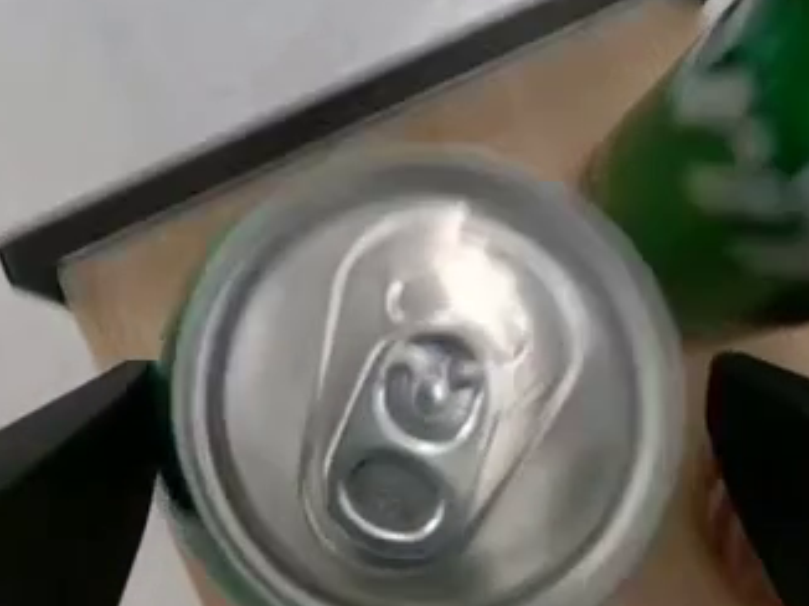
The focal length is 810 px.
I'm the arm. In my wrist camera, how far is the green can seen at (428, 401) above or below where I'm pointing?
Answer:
up: 0.5 inches
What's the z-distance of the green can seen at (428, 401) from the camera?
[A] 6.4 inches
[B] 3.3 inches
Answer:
[B] 3.3 inches
